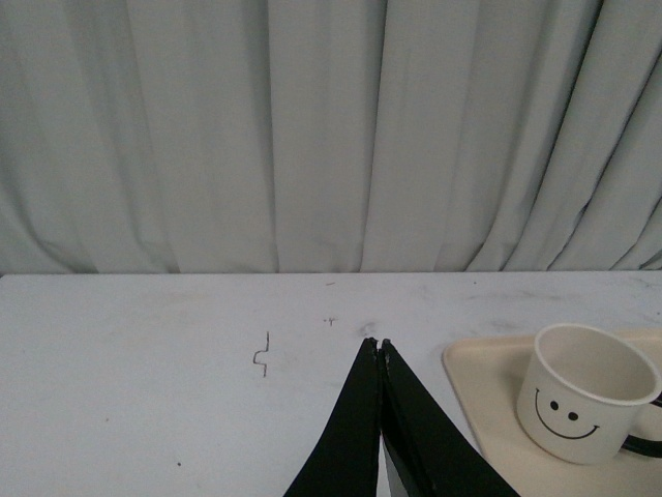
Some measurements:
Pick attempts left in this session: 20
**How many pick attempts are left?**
20 attempts

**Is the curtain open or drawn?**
Drawn

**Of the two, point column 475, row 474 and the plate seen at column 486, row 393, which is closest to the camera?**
point column 475, row 474

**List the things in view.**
A smiley mug, a beige tray, a white tabletop, a pale curtain and black gripper fingers.

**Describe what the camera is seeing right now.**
A white mug with a smiley face sits tilted on a beige tray on a white table, with a pale curtain behind and dark gripper fingers in front.

